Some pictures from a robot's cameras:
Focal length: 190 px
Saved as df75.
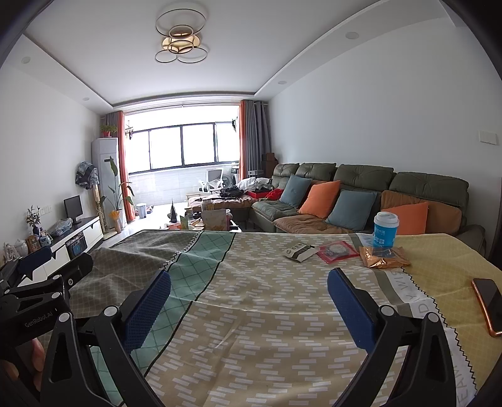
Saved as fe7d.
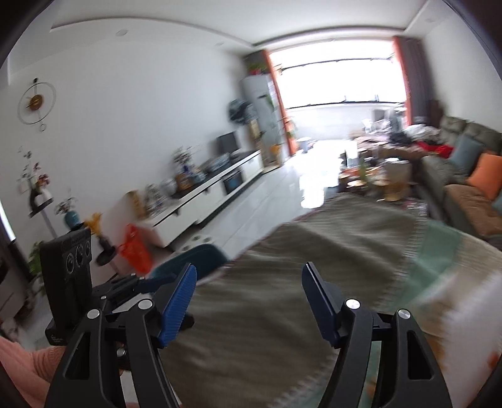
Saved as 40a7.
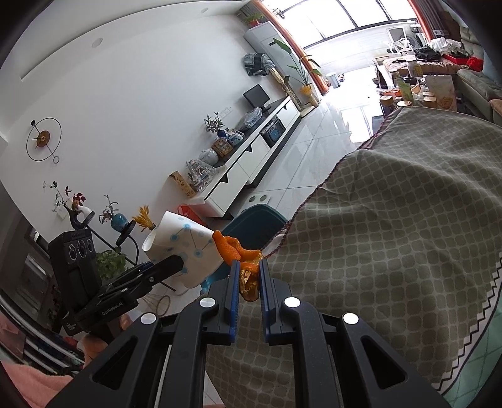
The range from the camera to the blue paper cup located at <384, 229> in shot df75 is 317 millimeters.
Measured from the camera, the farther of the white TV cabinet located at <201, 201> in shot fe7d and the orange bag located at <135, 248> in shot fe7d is the white TV cabinet.
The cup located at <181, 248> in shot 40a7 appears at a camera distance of 188 millimeters.
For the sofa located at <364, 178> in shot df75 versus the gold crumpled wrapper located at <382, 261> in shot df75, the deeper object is the sofa.
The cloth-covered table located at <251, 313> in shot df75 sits 209 millimeters from the camera.
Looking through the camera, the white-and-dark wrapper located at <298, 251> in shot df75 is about 348 millimeters away.
